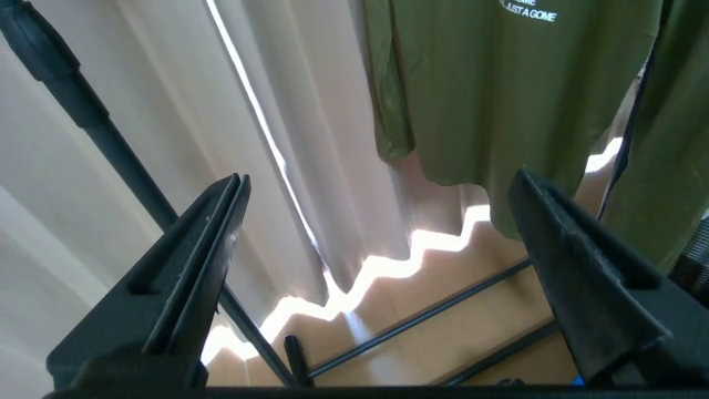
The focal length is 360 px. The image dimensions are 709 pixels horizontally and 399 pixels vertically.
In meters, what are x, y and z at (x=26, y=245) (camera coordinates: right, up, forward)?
(-0.482, -0.068, 0.527)

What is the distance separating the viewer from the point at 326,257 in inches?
31.15

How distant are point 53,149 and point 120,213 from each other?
0.126 metres

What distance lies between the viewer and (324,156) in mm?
652

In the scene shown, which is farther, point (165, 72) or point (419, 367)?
point (419, 367)

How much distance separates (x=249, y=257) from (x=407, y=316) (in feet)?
1.253

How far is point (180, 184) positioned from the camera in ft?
1.901

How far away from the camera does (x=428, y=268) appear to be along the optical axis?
0.905 meters

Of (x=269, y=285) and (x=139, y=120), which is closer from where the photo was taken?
(x=139, y=120)

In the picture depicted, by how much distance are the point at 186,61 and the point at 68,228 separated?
312 mm

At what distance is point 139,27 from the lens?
0.444m

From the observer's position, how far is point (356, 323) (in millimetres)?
844

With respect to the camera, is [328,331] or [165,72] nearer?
[165,72]

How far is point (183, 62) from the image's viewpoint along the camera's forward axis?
485 mm

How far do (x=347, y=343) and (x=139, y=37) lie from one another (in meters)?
0.697

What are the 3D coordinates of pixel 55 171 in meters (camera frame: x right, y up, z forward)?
(-0.398, 0.039, 0.480)

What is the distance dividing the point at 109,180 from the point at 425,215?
0.609 meters

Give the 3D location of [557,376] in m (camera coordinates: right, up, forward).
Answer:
(0.416, -0.356, 0.718)

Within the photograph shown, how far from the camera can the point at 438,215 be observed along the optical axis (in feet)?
2.761

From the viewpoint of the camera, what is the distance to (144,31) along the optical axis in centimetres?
44.9

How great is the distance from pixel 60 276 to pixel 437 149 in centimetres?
63.1
